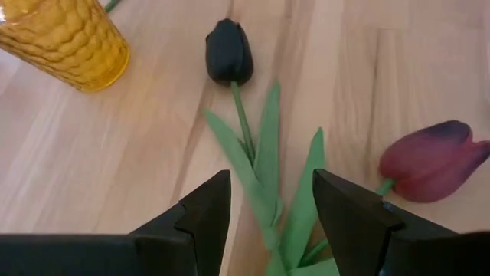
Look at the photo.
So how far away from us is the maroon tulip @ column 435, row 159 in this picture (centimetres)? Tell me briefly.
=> Approximately 11.6 cm.
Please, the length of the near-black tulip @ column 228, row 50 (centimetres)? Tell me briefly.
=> Maybe 4.6 cm.
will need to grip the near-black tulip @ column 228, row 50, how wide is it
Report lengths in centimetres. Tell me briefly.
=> Approximately 3.1 cm.
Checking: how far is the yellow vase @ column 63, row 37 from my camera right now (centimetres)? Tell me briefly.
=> Its depth is about 15.6 cm.
